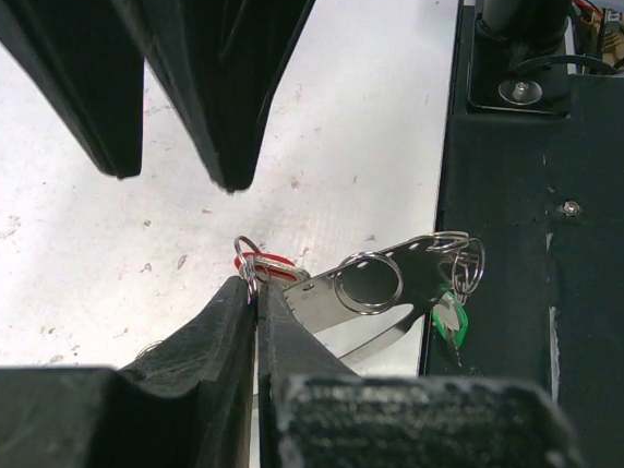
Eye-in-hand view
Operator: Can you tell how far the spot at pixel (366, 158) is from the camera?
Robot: 13.7 inches
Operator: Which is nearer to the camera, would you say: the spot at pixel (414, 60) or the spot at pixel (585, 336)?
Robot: the spot at pixel (585, 336)
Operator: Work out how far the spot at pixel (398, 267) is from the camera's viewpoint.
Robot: 6.7 inches
